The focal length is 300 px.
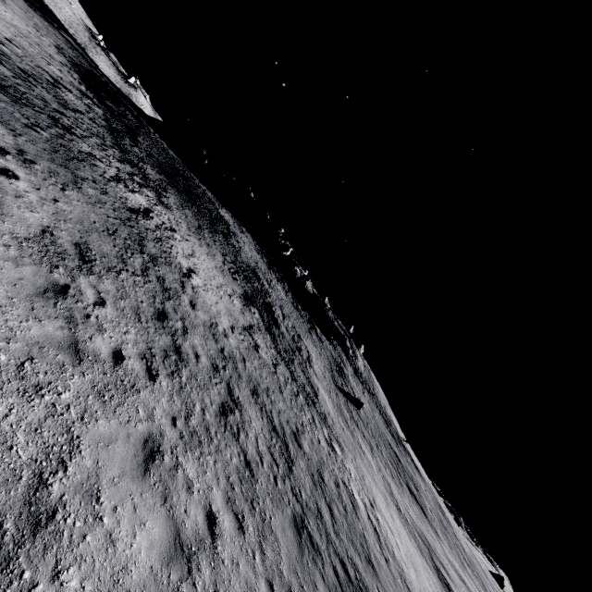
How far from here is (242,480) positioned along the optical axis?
8109 millimetres

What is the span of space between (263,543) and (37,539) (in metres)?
5.26

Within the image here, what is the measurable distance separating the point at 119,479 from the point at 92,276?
5886mm

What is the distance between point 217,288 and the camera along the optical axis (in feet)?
69.7

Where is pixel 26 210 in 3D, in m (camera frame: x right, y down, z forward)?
(-7.06, -2.24, 7.75)

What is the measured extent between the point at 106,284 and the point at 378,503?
22.5 meters

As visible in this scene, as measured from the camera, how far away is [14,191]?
25.7 ft

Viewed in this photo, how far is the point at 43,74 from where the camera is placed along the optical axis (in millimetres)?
19703

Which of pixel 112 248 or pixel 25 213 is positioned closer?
pixel 25 213

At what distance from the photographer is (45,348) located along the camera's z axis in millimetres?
5328

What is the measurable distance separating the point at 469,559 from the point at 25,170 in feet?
233

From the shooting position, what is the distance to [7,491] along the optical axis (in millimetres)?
3465

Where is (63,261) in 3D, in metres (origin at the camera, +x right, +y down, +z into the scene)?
(-6.04, -0.90, 7.68)

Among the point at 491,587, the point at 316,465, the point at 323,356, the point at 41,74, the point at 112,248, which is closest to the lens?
the point at 112,248

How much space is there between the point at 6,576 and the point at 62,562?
58cm

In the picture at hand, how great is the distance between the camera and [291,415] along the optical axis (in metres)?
16.5

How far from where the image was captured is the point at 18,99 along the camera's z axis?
41.2 feet

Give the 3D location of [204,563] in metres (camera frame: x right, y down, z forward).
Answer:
(-1.61, 4.72, 5.21)

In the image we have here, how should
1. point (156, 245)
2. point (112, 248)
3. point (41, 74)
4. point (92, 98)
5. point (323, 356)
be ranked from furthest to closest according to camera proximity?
point (323, 356)
point (92, 98)
point (41, 74)
point (156, 245)
point (112, 248)

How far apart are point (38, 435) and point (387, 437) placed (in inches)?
2064

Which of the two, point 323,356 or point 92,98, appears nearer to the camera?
point 92,98

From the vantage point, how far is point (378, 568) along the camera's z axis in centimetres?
1265
